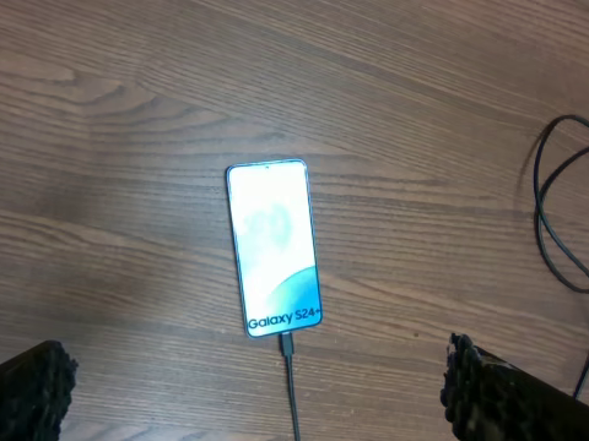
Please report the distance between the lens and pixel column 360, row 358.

0.41 m

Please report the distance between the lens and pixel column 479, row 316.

0.46 m

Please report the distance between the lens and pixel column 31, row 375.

0.08 m

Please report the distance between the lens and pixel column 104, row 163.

0.32 m

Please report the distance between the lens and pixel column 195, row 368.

0.35 m

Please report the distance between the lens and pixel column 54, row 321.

0.31 m

